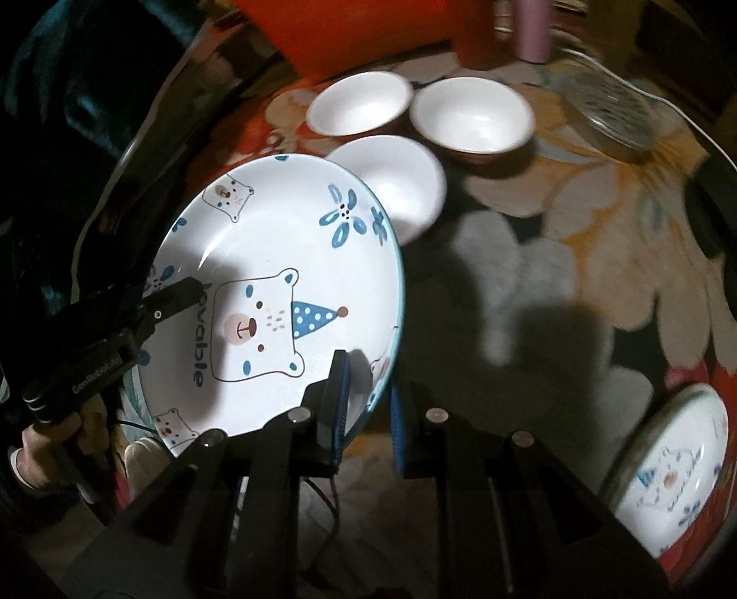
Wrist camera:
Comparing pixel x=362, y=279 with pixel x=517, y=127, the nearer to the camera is pixel x=362, y=279.
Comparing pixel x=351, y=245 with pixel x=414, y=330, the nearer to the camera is pixel x=351, y=245.
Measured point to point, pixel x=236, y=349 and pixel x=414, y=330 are 134mm apart.
